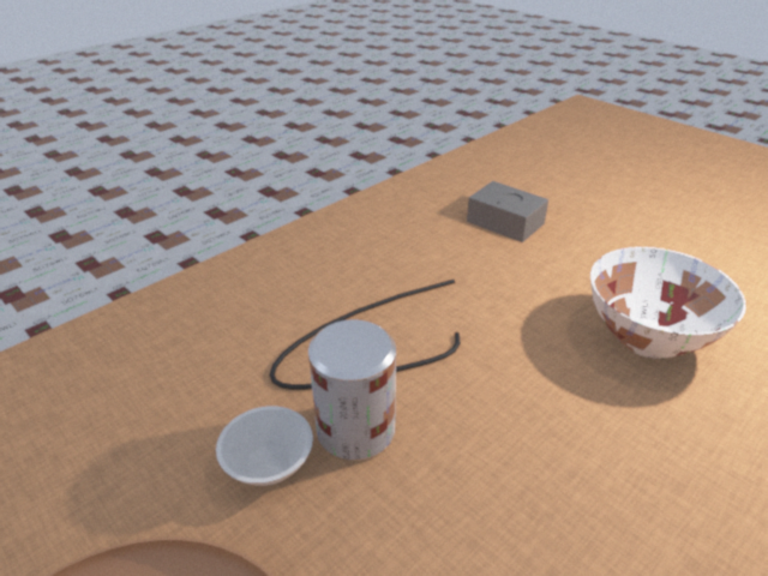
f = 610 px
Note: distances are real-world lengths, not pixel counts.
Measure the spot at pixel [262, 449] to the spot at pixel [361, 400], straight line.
About 123 mm

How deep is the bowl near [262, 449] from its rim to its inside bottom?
About 29 mm

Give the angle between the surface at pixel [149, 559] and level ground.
About 34 deg

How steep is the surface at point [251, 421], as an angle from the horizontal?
About 62 deg

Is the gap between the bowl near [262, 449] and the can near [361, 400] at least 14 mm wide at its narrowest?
Nope

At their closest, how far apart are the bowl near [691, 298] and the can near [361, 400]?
About 234 mm

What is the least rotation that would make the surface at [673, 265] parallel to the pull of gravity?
About 19 deg

